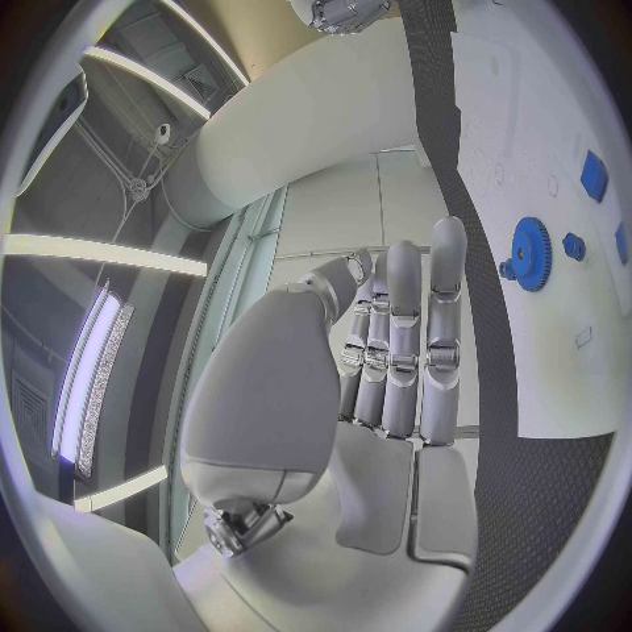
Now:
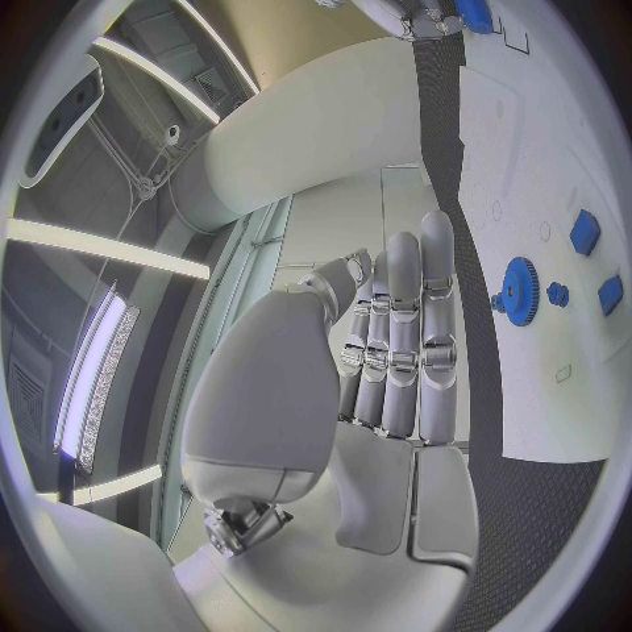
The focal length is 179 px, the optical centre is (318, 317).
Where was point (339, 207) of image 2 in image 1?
[335, 194]
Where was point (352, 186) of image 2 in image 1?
[347, 173]
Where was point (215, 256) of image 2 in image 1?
[212, 252]
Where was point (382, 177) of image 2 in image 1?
[378, 162]
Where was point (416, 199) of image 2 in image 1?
[413, 182]
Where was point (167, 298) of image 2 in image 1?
[166, 298]
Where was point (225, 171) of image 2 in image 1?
[219, 166]
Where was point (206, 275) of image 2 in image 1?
[203, 273]
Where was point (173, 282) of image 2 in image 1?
[170, 281]
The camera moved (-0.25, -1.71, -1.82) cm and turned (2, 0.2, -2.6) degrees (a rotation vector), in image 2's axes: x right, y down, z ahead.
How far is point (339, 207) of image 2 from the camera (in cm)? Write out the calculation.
In image 1: (335, 194)
Lens distortion: too large to triangulate
Estimated depth ≈ 145.1 cm
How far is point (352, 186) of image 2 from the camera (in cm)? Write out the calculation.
In image 1: (347, 173)
Lens distortion: too large to triangulate
Estimated depth ≈ 149.6 cm
